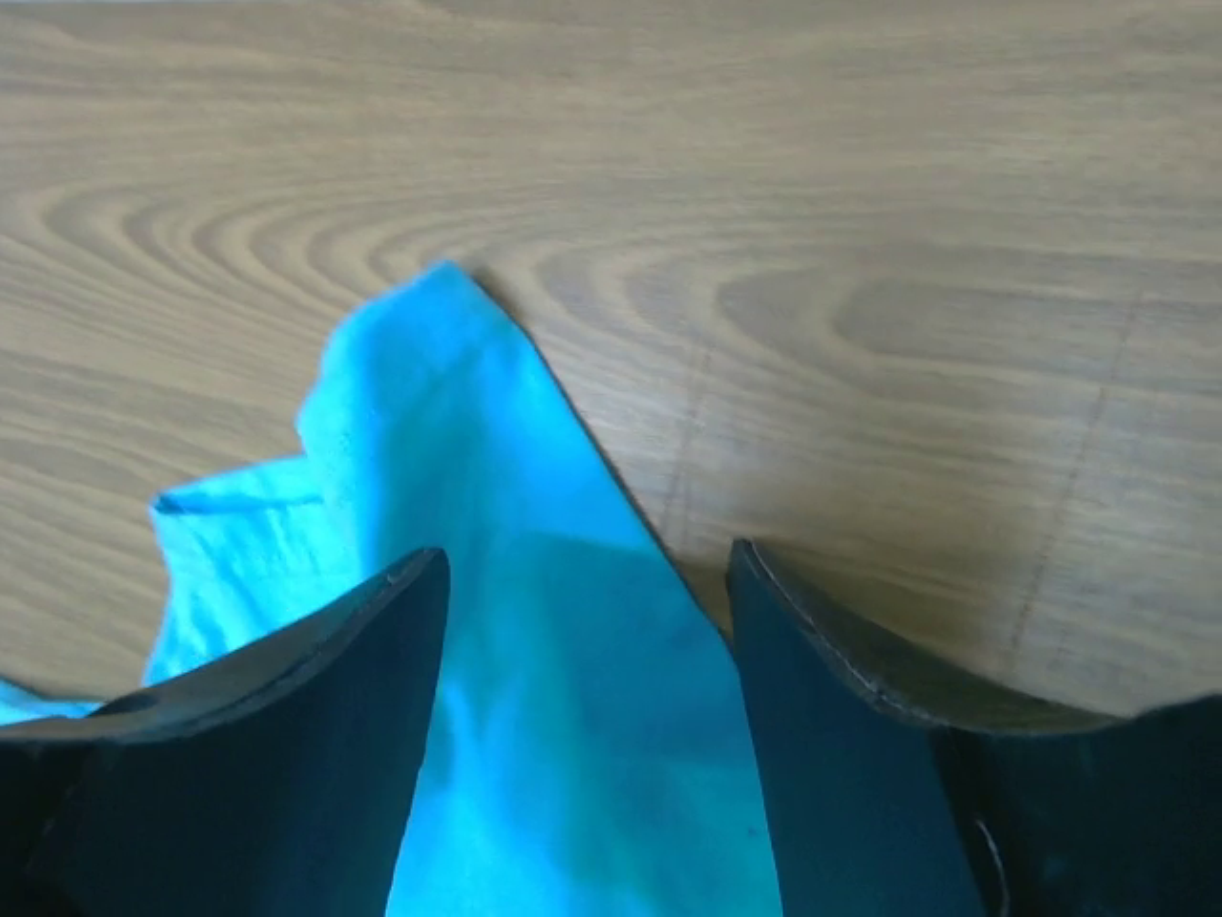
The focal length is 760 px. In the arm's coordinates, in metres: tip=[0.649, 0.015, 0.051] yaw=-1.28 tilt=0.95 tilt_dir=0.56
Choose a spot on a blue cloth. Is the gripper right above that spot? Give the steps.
Blue cloth: pixel (592, 784)
Going straight down, the gripper lands at: (604, 557)
Gap right in the image ≈ -0.004 m
Gap up in the image ≈ -0.047 m
Image right, in the arm's axes = (cos(yaw), sin(yaw)) = (cos(-1.28), sin(-1.28)) = (0.287, -0.958)
Image up, in the arm's axes = (-sin(yaw), cos(yaw)) = (0.958, 0.287)
Move = gap right × image right + gap up × image up = -0.004 × (0.287, -0.958) + (-0.047) × (0.958, 0.287) = (-0.046, -0.010) m
New position = tip + move = (0.649, 0.015) + (-0.046, -0.010) = (0.603, 0.005) m
Length of the move = √((-0.046)² + (-0.010)²) = 0.047 m
Lined up (within 0.02 m)? 0.047 ≥ 0.02, so no
